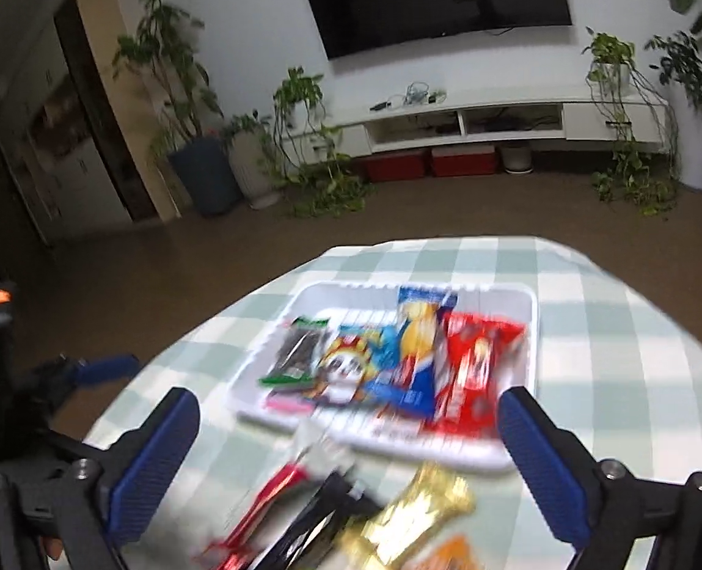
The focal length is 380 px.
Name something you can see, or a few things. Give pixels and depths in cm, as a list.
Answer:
- long low white TV console (475, 121): 165.7 cm

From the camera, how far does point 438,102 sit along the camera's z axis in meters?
1.604

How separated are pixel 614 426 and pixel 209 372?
420mm

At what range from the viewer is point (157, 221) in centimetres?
282.8

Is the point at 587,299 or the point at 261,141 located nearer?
the point at 587,299

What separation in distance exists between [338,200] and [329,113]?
509 mm

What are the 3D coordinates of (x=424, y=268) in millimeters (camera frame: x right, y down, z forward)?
(93, -21, 467)

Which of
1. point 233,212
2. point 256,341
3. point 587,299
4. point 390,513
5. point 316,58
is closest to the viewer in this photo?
point 390,513

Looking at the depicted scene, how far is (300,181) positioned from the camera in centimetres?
206.3

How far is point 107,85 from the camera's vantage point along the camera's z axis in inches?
79.81

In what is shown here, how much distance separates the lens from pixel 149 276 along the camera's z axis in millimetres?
2003

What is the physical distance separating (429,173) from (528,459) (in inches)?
81.21

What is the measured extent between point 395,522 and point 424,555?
0.100 ft

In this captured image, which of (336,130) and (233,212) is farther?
(233,212)

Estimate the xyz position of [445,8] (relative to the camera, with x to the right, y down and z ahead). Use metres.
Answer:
(0.457, -1.322, 1.389)

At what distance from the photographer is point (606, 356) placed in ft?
0.890

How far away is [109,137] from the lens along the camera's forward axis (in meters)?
2.403

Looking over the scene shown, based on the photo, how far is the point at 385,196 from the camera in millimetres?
1935
